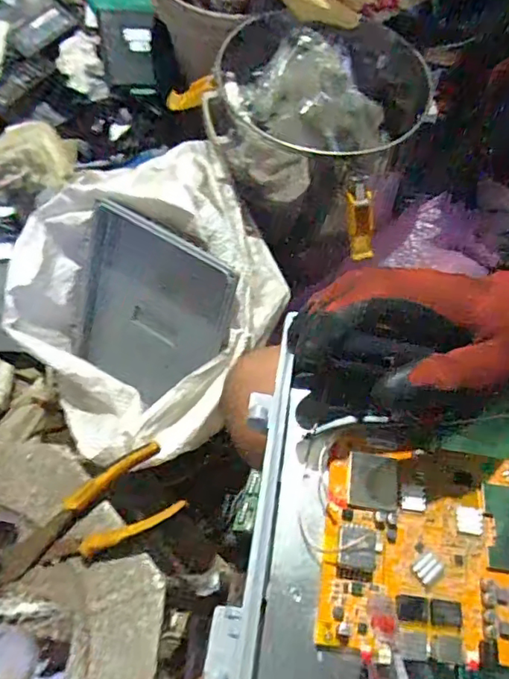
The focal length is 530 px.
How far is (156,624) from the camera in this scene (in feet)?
1.506

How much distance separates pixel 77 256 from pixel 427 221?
51.4cm

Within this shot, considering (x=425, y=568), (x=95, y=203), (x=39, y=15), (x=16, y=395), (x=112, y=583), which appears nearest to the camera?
(x=425, y=568)

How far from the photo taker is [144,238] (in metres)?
0.669

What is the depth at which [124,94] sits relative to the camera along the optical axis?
3.308 ft

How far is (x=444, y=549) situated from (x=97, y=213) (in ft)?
1.797

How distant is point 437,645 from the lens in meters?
0.284

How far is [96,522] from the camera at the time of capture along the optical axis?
1.652 feet

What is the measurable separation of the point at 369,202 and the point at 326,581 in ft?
1.682

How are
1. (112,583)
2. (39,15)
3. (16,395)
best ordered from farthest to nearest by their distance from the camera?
(39,15)
(16,395)
(112,583)

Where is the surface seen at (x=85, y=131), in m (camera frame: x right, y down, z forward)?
(-0.312, -0.388, 1.027)

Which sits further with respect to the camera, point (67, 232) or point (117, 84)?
point (117, 84)

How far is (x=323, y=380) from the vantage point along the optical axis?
351 mm

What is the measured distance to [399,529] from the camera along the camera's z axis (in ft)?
1.035

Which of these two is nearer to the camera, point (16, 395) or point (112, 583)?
point (112, 583)

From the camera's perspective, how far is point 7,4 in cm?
102.7

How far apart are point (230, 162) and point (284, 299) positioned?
20.8 cm

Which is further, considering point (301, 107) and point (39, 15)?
point (39, 15)

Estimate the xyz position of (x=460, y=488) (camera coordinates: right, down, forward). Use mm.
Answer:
(135, 97, 336)

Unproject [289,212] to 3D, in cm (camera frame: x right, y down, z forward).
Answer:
(5.4, -19.1, 79.9)

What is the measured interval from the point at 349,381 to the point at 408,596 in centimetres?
13.3

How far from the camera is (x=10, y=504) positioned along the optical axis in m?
0.507

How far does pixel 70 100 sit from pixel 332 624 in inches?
39.70
